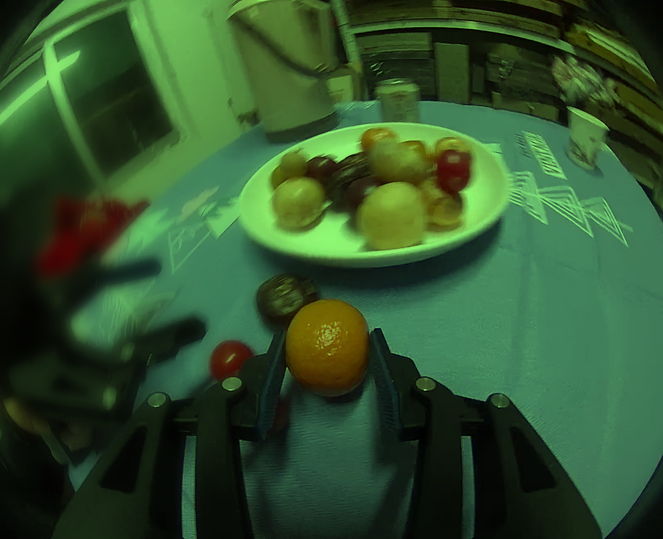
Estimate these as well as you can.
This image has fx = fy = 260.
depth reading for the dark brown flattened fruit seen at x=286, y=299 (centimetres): 15.2
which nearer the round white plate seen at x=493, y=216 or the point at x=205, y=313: round white plate seen at x=493, y=216
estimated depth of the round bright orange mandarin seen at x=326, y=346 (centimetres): 9.9
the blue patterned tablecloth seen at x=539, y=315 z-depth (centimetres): 12.0
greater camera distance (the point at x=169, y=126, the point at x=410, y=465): point at x=169, y=126
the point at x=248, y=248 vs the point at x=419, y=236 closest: point at x=419, y=236
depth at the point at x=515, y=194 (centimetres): 20.0
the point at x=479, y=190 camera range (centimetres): 19.3
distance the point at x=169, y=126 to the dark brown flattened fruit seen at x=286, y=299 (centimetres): 150.7
